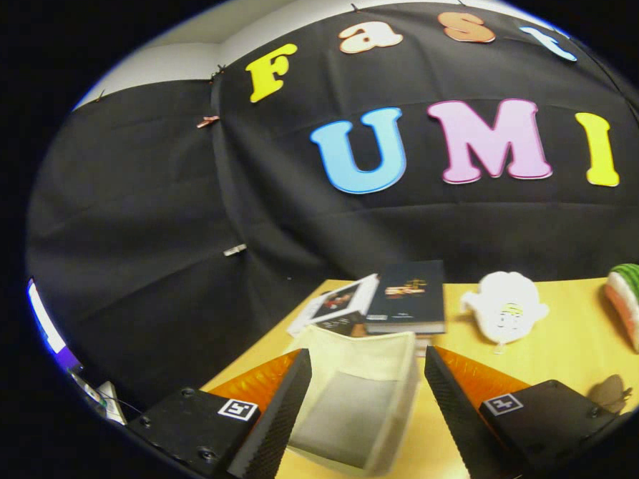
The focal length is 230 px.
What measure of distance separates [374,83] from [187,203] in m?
0.859

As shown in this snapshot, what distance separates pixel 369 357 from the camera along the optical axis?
1.112ft

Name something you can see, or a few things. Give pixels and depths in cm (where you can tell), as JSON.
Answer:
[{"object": "white plush", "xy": [506, 307], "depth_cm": 32.2}, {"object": "yellow-wood table", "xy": [577, 347]}, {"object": "cream fabric storage box", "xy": [355, 404], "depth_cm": 31.2}, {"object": "watermelon slice", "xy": [636, 304]}]

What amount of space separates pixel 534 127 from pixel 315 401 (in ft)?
3.215

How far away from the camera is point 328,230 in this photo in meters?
0.860

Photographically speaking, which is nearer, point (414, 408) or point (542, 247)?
point (414, 408)

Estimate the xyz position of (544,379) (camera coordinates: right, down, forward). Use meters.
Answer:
(0.374, 0.282, 0.184)

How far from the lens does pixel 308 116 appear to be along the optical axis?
29.74 inches

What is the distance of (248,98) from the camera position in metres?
0.845

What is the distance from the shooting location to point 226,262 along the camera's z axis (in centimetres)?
96.5

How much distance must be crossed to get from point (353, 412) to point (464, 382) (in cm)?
33.9

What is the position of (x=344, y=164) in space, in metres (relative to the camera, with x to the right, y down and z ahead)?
(0.075, -0.293, 0.762)

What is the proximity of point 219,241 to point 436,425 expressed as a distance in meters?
1.013

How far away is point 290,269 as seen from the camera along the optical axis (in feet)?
3.256

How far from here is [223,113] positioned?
3.077 feet

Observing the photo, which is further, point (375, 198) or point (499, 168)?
point (375, 198)

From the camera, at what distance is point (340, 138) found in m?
0.731

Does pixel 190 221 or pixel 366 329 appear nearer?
pixel 366 329
